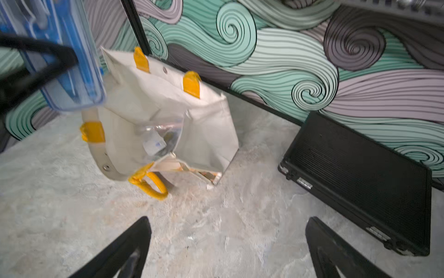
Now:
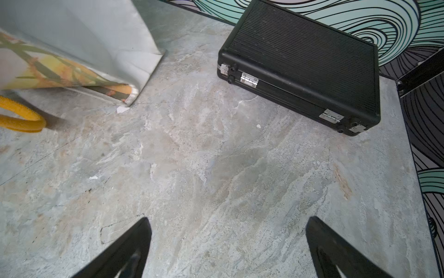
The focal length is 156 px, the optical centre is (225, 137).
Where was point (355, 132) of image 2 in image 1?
[403, 254]
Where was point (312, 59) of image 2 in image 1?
[361, 175]
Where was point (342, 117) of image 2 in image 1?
[389, 237]
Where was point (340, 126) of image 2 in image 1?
[387, 243]
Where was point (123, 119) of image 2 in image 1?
[210, 195]
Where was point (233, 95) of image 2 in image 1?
[289, 188]
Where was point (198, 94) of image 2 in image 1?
[261, 183]
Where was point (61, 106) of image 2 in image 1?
[175, 177]
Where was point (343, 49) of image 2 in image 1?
[393, 169]
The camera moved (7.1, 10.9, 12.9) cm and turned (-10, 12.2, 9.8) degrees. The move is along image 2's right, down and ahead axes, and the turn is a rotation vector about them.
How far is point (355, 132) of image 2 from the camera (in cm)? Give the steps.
Match in image 1: (403, 254)
Lens distortion: small, but non-square pixels can throw off triangulation
Depth ≈ 29.6 cm
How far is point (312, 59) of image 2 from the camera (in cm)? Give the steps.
Match in image 1: (361, 175)
Lens distortion: small, but non-square pixels can throw off triangulation
Depth ≈ 30.9 cm
